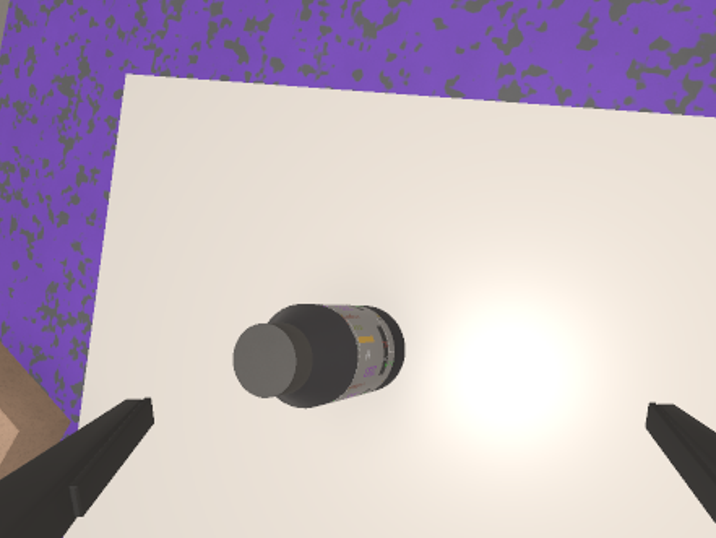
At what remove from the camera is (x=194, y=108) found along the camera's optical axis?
40.2cm

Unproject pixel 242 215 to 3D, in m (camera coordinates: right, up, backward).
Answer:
(-0.067, 0.030, -0.382)

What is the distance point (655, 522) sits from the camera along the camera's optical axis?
27.3 cm

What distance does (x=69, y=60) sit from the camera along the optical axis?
1.478 feet

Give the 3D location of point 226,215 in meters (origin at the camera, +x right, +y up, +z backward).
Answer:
(-0.077, 0.030, -0.387)

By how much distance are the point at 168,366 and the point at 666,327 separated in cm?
28.6

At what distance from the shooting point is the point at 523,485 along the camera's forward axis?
0.300 m

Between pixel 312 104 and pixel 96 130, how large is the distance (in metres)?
0.160

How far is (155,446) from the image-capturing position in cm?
40.1

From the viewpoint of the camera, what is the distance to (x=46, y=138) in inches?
17.97

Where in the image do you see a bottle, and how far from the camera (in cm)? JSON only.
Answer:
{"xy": [320, 353], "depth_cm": 26.5}

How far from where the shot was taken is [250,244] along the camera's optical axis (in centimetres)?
37.9

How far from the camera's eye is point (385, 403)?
0.335 m
